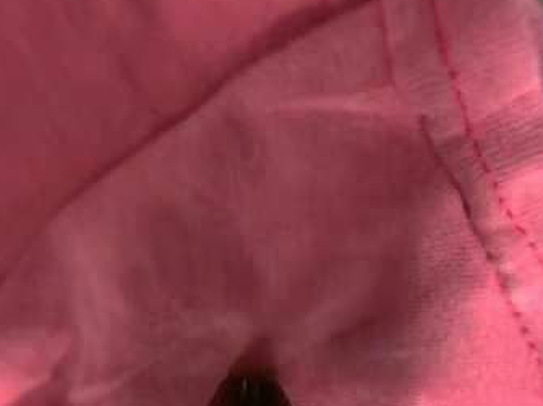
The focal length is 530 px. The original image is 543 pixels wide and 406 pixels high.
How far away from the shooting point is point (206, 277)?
0.09m

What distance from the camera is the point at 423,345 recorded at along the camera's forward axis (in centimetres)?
8.6

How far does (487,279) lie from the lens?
0.08 m

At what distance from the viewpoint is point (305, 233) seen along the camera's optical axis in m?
0.09

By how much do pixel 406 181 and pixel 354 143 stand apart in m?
0.01

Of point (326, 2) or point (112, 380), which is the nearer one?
point (326, 2)

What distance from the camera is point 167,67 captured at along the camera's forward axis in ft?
0.29

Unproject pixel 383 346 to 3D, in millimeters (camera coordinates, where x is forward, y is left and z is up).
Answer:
(88, -18, -24)

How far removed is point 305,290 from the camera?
89 mm

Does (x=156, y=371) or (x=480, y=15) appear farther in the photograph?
(x=156, y=371)

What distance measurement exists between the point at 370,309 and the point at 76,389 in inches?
2.45

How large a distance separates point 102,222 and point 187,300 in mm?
21

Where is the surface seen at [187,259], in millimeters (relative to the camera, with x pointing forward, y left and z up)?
(93, 15, -10)

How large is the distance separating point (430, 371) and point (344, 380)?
1.4cm

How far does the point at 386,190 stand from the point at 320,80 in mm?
20

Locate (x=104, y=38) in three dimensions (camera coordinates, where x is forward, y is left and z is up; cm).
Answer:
(9.0, 2.9, 2.8)

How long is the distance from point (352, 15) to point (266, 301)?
4.8 centimetres

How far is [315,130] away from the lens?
0.08 m

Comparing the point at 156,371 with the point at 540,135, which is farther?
the point at 156,371

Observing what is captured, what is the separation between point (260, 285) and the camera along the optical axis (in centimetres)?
9.0

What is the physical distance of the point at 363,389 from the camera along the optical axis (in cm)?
9.0
